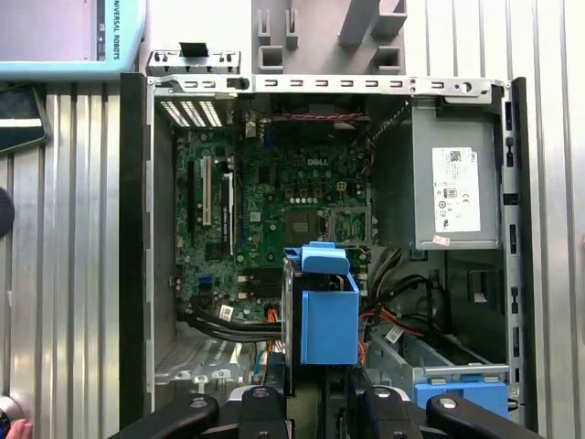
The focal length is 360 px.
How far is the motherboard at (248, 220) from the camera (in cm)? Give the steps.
True size ≈ 24.5 cm
Edges: (176, 220), (374, 220)
Size in the image = 374 − 176 = 198 px
Distance = focal length × true size / size in the image = 360 × 24.5 / 198 = 44.5 cm
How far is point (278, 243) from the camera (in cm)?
45.9
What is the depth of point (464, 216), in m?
0.329
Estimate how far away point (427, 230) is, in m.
0.327
